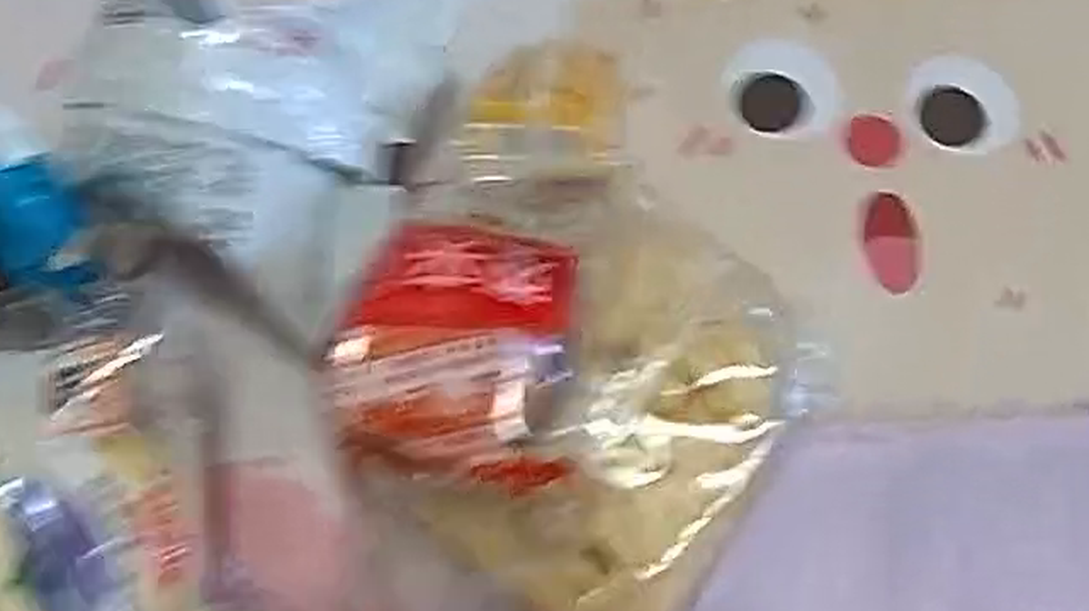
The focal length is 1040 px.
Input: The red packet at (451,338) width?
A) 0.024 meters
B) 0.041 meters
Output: B) 0.041 meters
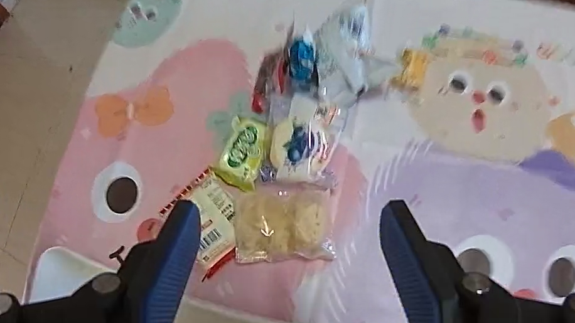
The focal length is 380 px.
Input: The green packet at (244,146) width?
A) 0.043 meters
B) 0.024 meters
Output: A) 0.043 meters
